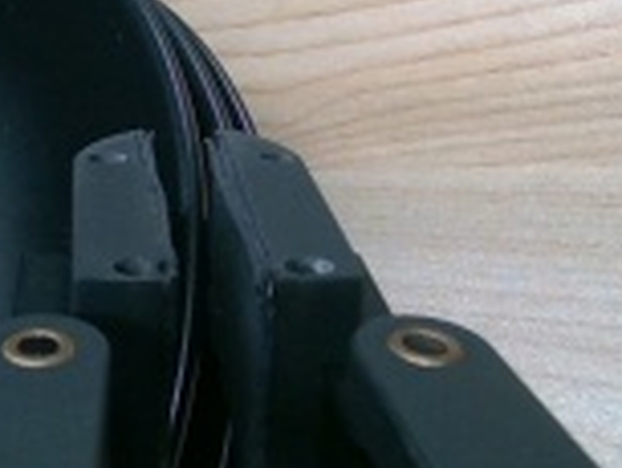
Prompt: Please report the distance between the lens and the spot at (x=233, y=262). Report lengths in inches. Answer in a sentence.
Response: The z-distance from the camera to the spot at (x=233, y=262) is 3.3 in.

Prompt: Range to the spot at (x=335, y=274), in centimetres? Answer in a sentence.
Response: From the viewpoint of this photo, the spot at (x=335, y=274) is 7.6 cm away.

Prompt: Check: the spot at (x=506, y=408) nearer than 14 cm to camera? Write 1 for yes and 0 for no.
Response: 1

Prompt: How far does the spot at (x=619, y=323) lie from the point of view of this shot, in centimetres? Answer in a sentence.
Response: The depth of the spot at (x=619, y=323) is 14.3 cm.

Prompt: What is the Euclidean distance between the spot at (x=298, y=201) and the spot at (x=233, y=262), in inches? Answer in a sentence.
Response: The Euclidean distance from the spot at (x=298, y=201) to the spot at (x=233, y=262) measures 0.4 in.

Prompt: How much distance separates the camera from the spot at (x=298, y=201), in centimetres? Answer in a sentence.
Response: The spot at (x=298, y=201) appears at a camera distance of 8.8 cm.

